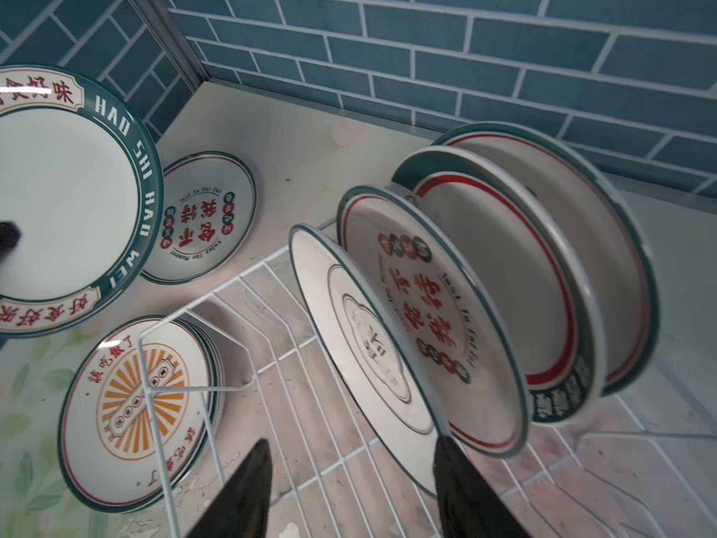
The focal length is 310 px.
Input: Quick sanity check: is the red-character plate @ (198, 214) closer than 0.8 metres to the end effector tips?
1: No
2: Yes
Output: 2: Yes
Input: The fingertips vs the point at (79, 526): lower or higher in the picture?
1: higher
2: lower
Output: 1: higher
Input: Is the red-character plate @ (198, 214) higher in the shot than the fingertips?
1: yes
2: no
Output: 1: yes
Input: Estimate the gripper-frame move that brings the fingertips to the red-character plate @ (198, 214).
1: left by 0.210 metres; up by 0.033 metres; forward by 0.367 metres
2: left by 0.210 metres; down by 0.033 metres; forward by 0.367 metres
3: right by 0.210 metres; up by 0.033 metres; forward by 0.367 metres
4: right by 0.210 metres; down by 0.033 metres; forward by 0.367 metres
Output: 2: left by 0.210 metres; down by 0.033 metres; forward by 0.367 metres
